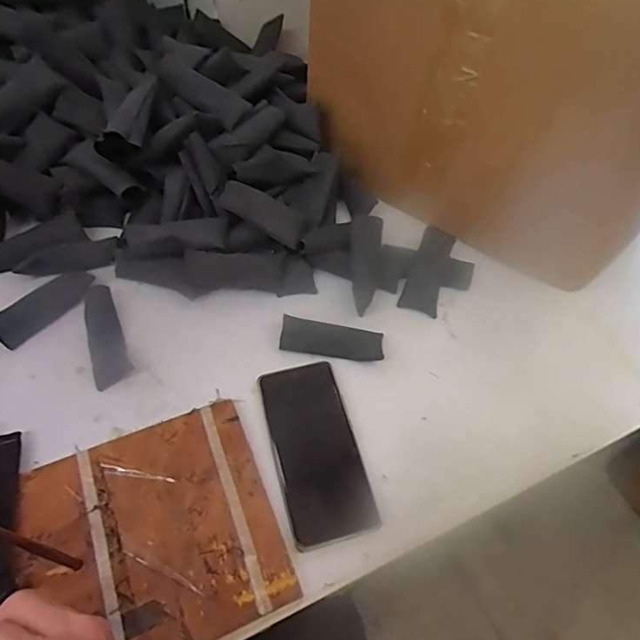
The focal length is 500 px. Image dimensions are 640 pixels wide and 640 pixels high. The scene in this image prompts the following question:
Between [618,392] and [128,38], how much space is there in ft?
2.303

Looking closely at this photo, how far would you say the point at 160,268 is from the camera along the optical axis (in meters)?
0.531

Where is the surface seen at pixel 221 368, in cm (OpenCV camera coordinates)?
(-9.6, 4.7, 48.8)

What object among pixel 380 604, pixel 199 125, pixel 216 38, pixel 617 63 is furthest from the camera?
pixel 380 604

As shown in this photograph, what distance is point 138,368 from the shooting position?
49.1 centimetres

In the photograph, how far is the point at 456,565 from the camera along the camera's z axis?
3.598ft

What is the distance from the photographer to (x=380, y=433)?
47.4 cm

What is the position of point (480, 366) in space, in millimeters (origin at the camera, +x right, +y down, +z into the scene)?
(170, 49, 529)

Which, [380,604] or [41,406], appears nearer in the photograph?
[41,406]

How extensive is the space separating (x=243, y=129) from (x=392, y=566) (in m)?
0.939

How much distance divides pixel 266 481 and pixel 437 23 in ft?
1.423

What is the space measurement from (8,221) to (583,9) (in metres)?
0.626

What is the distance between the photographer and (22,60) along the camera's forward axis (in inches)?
22.85

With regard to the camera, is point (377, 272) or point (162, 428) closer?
point (162, 428)

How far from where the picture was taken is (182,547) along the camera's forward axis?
0.398m

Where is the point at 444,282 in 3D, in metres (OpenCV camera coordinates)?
(0.139, -0.042, 0.562)

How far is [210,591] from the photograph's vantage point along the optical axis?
0.385 m

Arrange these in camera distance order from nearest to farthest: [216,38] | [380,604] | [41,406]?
1. [41,406]
2. [216,38]
3. [380,604]

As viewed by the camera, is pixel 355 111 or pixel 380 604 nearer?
pixel 355 111

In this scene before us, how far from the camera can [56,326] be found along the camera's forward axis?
1.716ft

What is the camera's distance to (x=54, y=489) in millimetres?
418

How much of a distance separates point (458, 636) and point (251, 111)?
3.545 ft

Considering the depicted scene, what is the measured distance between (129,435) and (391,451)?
0.240 meters
